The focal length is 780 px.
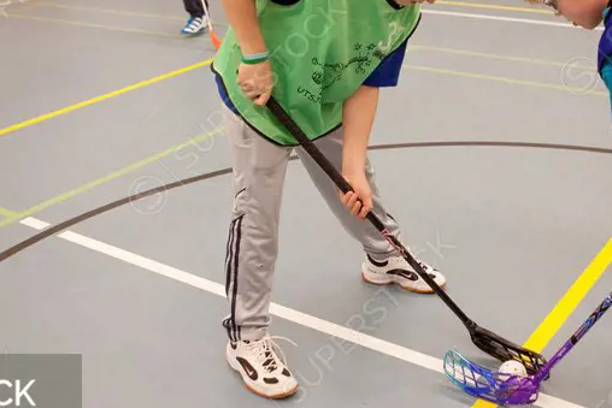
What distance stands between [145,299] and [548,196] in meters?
1.93

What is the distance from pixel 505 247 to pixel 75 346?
1.75 m

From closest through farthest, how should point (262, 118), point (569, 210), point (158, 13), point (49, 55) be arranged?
point (262, 118), point (569, 210), point (49, 55), point (158, 13)

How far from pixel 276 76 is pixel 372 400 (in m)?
1.06

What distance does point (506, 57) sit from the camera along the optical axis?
5.96 m

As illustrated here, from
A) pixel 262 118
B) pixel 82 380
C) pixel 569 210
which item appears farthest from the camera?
pixel 569 210

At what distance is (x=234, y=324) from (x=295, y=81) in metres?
0.85

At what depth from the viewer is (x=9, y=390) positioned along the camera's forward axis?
2.70 metres

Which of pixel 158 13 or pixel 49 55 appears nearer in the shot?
pixel 49 55

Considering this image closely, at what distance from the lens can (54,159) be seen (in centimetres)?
458

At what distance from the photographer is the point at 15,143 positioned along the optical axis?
4.87 meters

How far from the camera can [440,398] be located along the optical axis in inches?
98.1

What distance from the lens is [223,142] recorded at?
15.2 ft

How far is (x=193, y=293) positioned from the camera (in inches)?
124

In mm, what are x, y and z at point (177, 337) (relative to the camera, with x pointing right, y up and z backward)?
(-460, -477, -2892)

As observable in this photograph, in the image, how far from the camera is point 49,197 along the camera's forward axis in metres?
4.08

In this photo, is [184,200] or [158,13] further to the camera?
[158,13]

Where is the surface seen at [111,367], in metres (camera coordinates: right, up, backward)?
(-0.66, -0.55, -2.75)

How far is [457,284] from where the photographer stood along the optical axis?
3.07 meters

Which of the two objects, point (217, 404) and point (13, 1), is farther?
point (13, 1)

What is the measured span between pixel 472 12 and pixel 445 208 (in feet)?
14.5

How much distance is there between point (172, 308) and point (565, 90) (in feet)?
10.7

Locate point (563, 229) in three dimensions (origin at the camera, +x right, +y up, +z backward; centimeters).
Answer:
(114, -11, -341)
